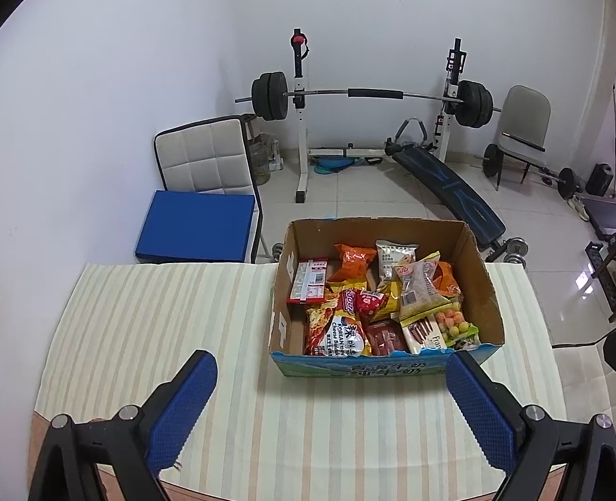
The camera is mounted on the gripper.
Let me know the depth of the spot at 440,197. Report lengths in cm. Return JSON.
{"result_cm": 161.1}
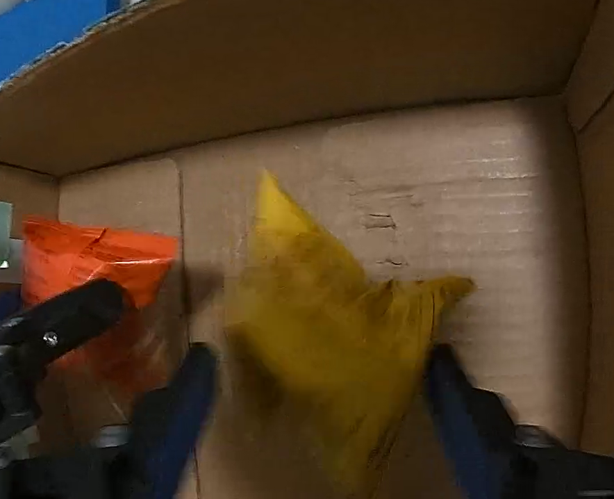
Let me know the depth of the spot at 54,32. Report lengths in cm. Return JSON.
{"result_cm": 62.2}
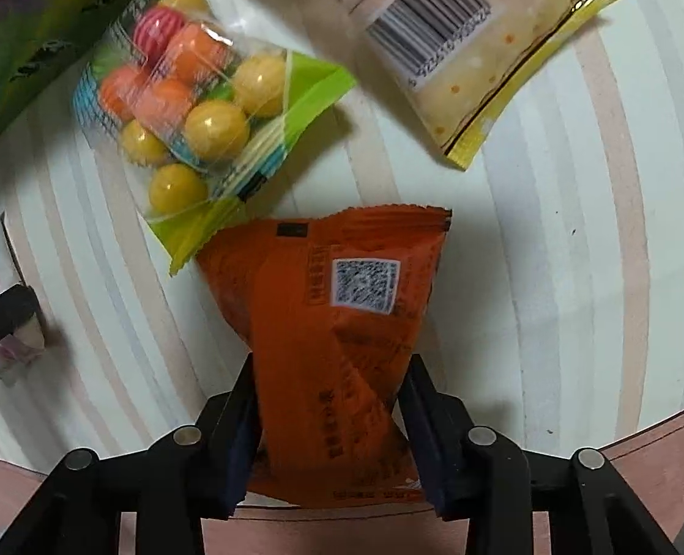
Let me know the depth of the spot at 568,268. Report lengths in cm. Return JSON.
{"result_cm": 11.4}
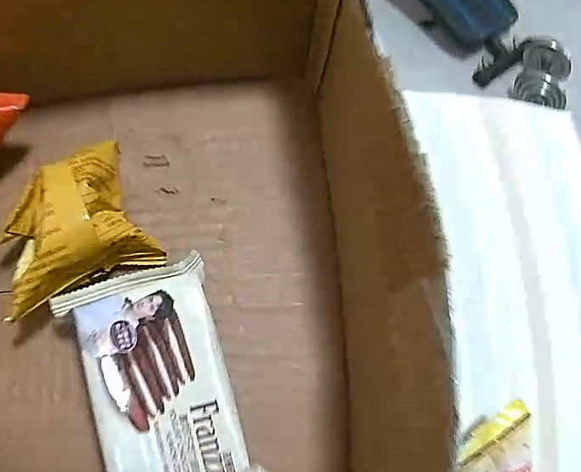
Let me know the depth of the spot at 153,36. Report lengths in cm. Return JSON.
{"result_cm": 26.1}
